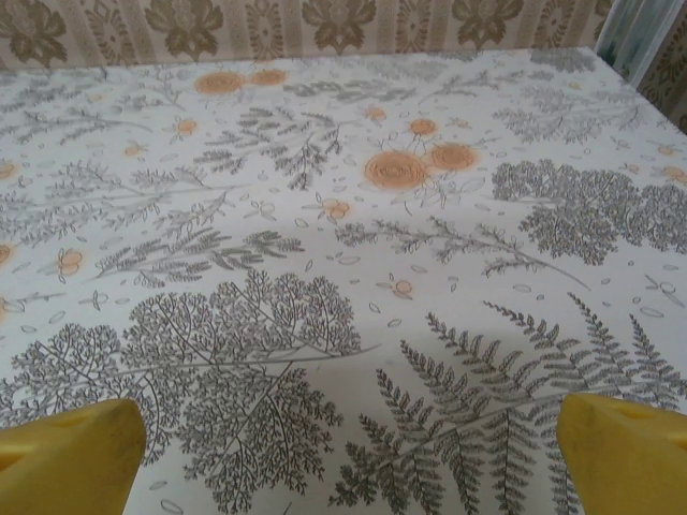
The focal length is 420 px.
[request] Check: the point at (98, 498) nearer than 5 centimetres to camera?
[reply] nope
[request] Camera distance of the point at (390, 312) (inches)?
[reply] around 7.8 inches
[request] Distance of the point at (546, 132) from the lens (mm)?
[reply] around 299 millimetres
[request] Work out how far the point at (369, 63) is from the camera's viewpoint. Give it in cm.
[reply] around 37.0 centimetres
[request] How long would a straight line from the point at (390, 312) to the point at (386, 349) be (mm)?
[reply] around 19 millimetres
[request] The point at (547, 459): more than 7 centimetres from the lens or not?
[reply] yep
